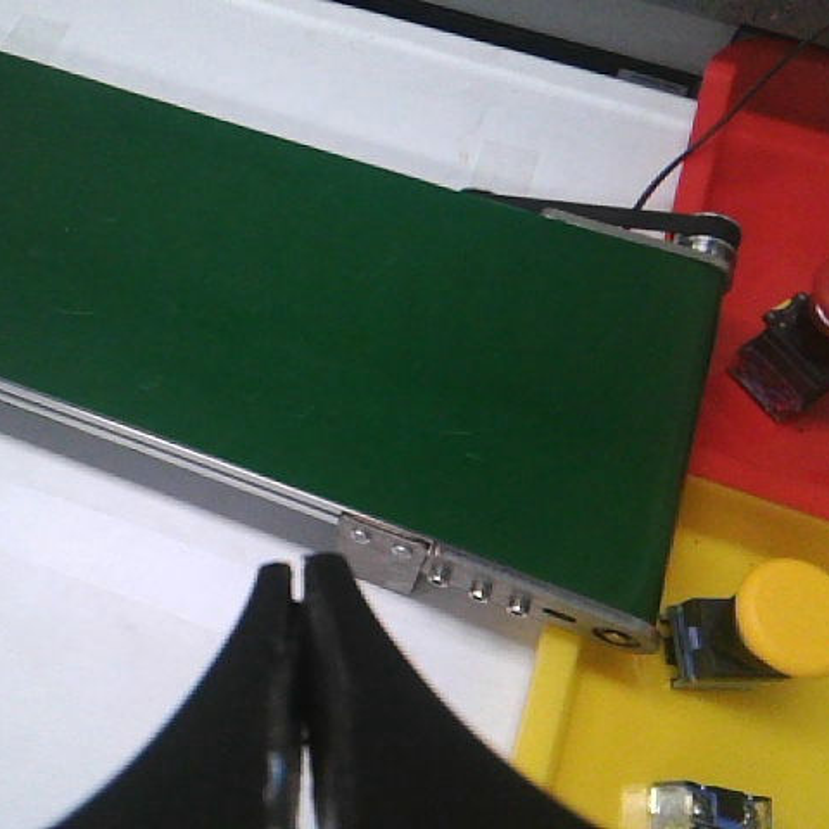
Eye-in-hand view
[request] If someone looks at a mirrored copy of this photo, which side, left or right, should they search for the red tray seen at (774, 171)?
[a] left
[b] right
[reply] [a] left
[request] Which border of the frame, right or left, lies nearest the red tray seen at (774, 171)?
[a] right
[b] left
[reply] [a] right
